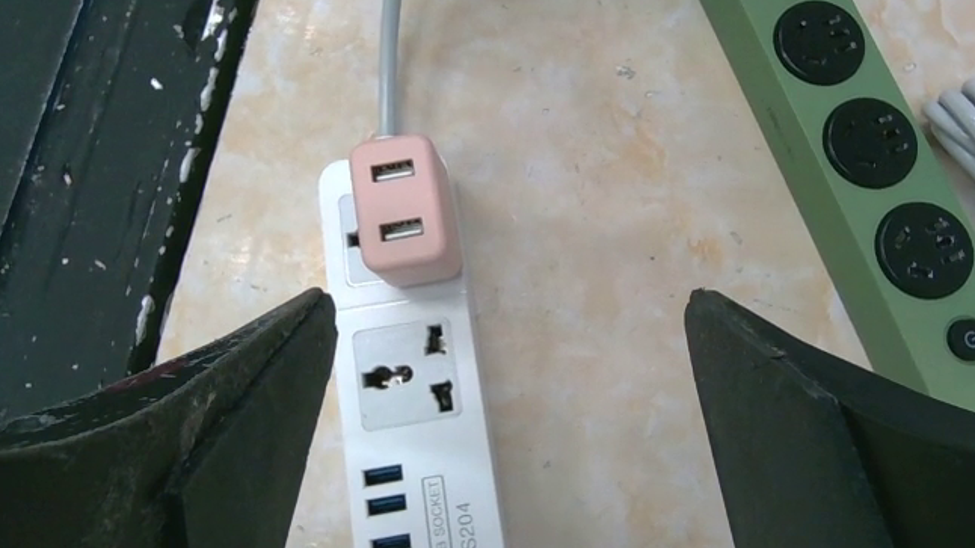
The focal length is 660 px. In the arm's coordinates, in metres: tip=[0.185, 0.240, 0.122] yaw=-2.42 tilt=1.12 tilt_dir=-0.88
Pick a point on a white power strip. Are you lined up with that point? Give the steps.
White power strip: pixel (412, 417)
Spot straight below the gripper: (501, 335)
Offset right in the image ≈ -0.030 m
Offset up in the image ≈ -0.030 m
Image right, in the arm's axes = (cos(yaw), sin(yaw)) = (cos(-2.42), sin(-2.42)) = (-0.751, -0.661)
Image up, in the arm's axes = (-sin(yaw), cos(yaw)) = (0.661, -0.751)
Move = offset right × image right + offset up × image up = -0.030 × (-0.751, -0.661) + (-0.030) × (0.661, -0.751) = (0.003, 0.042) m
Goal = tip + move = (0.185, 0.240) + (0.003, 0.042) = (0.188, 0.282) m
Distance to move = √(0.003² + 0.042²) = 0.042 m
Lined up (within 0.02 m)? 0.042 ≥ 0.02, so no
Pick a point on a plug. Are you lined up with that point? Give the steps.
Plug: pixel (405, 209)
Spot straight below the gripper: (501, 335)
Offset right in the image ≈ -0.030 m
Offset up in the image ≈ 0.031 m
Image right, in the arm's axes = (cos(yaw), sin(yaw)) = (cos(-2.42), sin(-2.42)) = (-0.751, -0.661)
Image up, in the arm's axes = (-sin(yaw), cos(yaw)) = (0.661, -0.751)
Move = offset right × image right + offset up × image up = -0.030 × (-0.751, -0.661) + 0.031 × (0.661, -0.751) = (0.043, -0.003) m
Goal = tip + move = (0.185, 0.240) + (0.043, -0.003) = (0.228, 0.237) m
Distance to move = √(0.043² + (-0.003)²) = 0.043 m
Lined up (within 0.02 m)? 0.043 ≥ 0.02, so no
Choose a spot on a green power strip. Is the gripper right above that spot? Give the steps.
Green power strip: pixel (942, 331)
Spot straight below the gripper: (501, 335)
Offset right in the image ≈ 0.159 m
Offset up in the image ≈ 0.000 m
Image right, in the arm's axes = (cos(yaw), sin(yaw)) = (cos(-2.42), sin(-2.42)) = (-0.751, -0.661)
Image up, in the arm's axes = (-sin(yaw), cos(yaw)) = (0.661, -0.751)
Move = offset right × image right + offset up × image up = 0.159 × (-0.751, -0.661) + 0.000 × (0.661, -0.751) = (-0.119, -0.105) m
Goal = tip + move = (0.185, 0.240) + (-0.119, -0.105) = (0.066, 0.135) m
Distance to move = √((-0.119)² + (-0.105)²) = 0.159 m
Lined up (within 0.02 m)? 0.159 ≥ 0.02, so no
